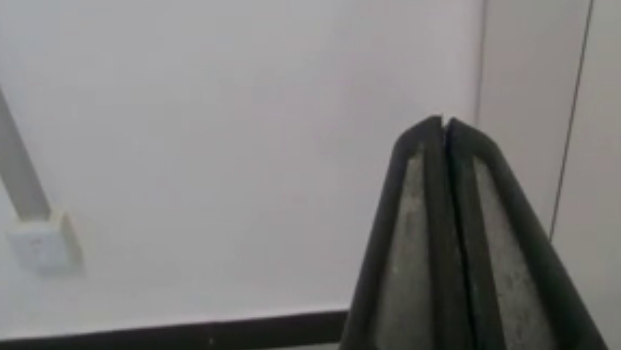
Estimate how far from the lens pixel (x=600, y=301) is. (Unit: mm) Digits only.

770

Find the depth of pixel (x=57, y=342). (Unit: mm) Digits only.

1188

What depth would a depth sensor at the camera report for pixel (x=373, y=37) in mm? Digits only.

895

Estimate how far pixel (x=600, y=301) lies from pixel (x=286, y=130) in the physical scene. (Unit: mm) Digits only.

461

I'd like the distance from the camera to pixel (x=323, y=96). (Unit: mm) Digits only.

942

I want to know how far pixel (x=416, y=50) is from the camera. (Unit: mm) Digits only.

906

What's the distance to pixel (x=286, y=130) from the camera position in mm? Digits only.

972

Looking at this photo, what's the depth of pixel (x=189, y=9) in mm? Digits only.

866

